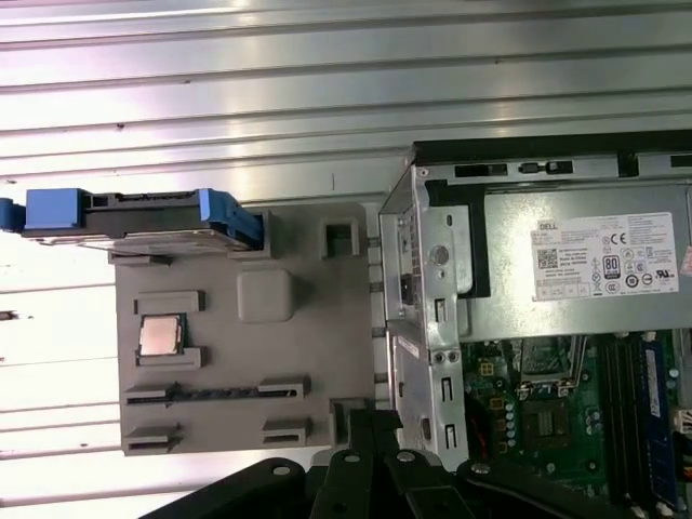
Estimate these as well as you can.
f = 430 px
<question>How far is the blue strip at (x=51, y=208) from me, looking through this camera, in inches?</question>
<answer>~8.5 inches</answer>
<question>How broad is the blue strip at (x=51, y=208), in inches?</question>
<answer>~1.1 inches</answer>
